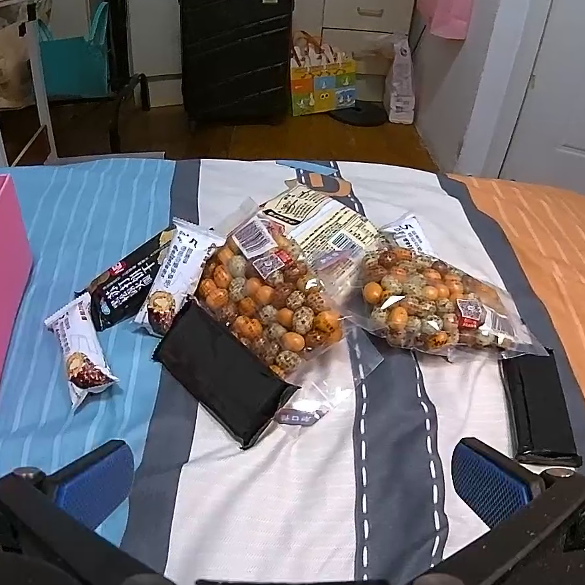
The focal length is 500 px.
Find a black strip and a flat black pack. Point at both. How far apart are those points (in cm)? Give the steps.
Black strip: pixel (540, 403), depth: about 35.5 cm
Flat black pack: pixel (223, 377), depth: about 35.6 cm
Difference across the image: about 24.7 cm
Depth difference = 35.6 - 35.5 = 0.1 cm
Distance = sqrt(difference across the image^2 + depth difference^2) = sqrt(24.7^2 + 0.1^2) = 24.7 cm
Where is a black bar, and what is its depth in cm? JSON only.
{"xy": [127, 287], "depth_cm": 41.5}
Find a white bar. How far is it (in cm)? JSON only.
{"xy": [80, 350], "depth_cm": 36.1}
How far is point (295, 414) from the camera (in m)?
0.359
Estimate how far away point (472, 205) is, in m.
0.568
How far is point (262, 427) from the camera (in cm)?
33.3
